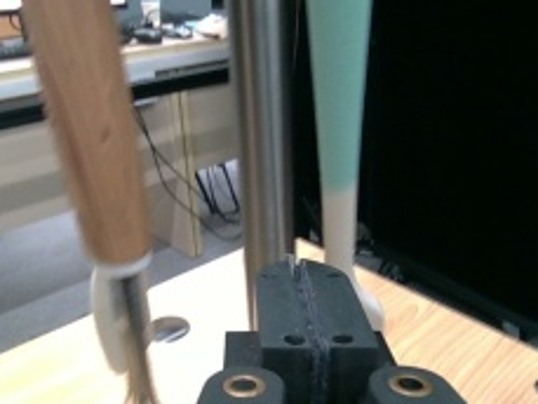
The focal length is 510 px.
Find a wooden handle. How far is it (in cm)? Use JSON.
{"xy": [69, 19], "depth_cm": 9.2}
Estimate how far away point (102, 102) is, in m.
0.099
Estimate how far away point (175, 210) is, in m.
1.762
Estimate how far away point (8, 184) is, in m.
1.359
